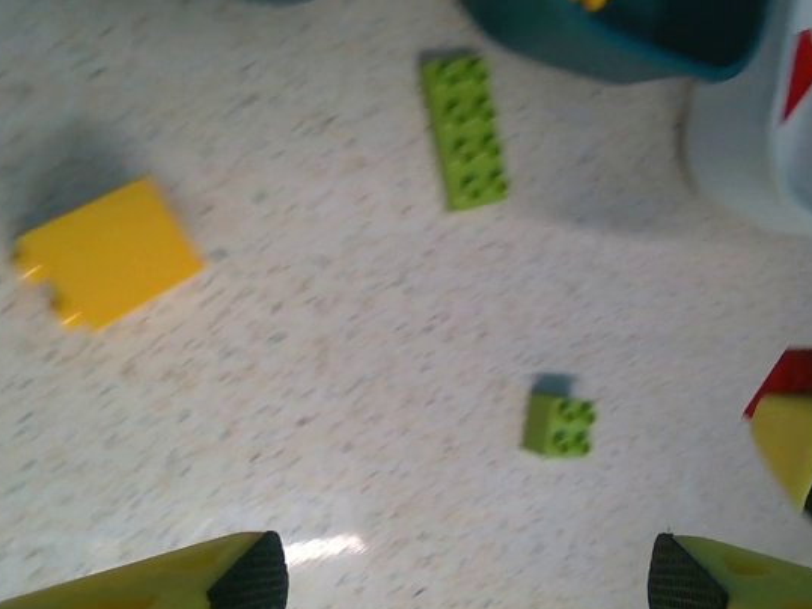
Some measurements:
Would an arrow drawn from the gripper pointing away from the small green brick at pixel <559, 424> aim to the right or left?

left

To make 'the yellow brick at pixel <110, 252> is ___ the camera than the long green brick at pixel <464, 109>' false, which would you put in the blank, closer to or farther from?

farther from

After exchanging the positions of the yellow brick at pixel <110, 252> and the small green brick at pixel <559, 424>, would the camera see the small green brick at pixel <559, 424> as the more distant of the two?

no

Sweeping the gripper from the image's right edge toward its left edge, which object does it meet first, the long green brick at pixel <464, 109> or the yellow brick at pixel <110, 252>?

the long green brick

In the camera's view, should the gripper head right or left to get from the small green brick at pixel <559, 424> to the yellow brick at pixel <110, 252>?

left

